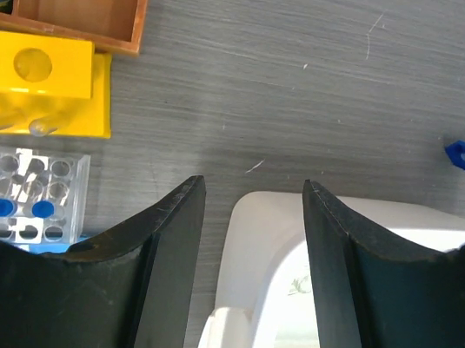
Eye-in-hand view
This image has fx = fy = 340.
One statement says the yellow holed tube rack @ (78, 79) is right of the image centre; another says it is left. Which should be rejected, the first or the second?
the first
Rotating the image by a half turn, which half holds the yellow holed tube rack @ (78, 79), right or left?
right
